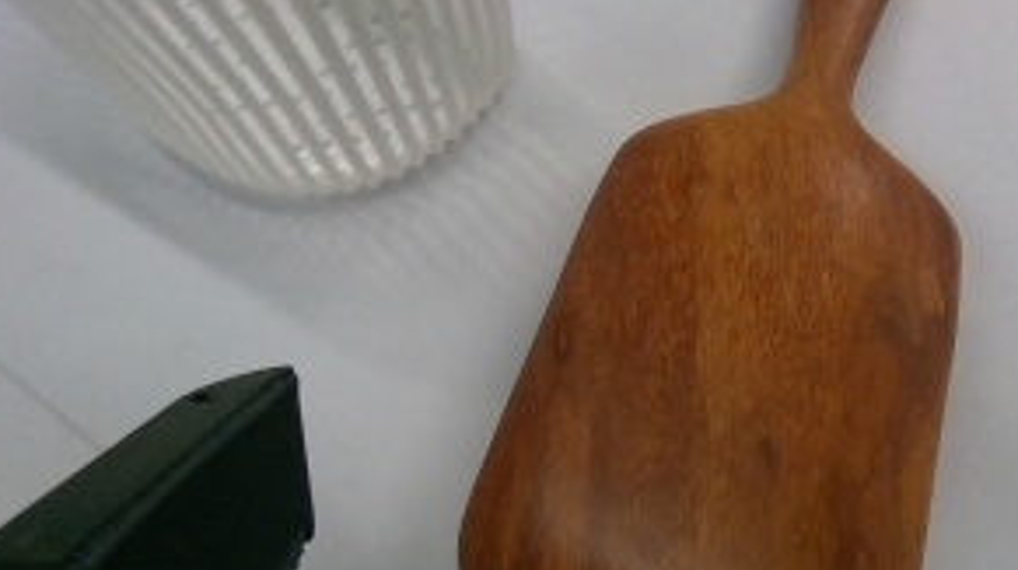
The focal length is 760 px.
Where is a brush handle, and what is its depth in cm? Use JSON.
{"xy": [834, 43], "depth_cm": 18.9}
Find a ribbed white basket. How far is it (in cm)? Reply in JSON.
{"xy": [302, 54], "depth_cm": 15.4}
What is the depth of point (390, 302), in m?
0.20
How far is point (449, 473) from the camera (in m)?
0.19
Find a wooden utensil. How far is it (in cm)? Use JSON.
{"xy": [694, 533], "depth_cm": 13.1}
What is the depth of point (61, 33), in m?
0.15
